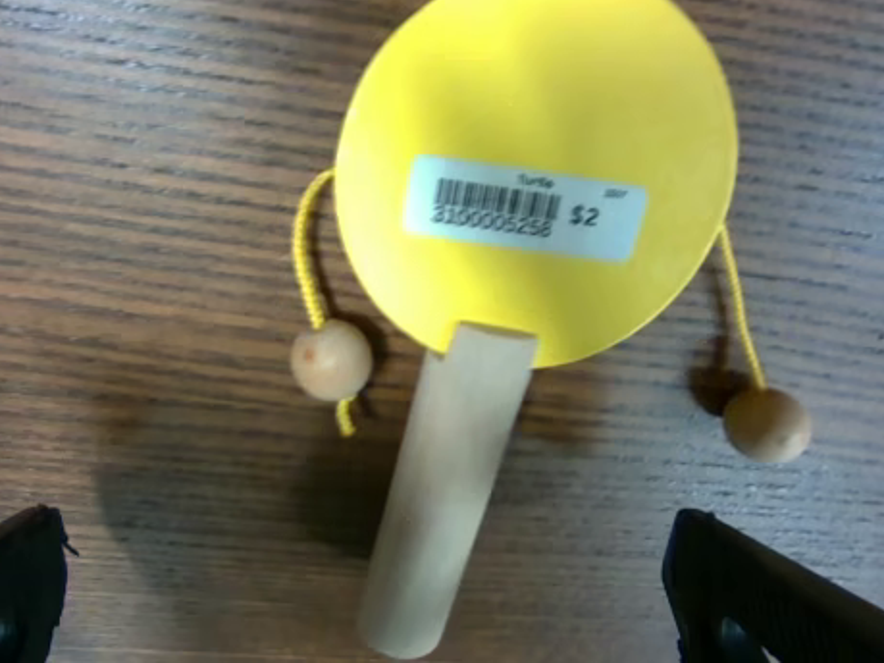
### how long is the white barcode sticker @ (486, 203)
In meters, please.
0.030 m

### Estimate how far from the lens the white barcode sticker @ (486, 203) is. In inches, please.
3.0 in

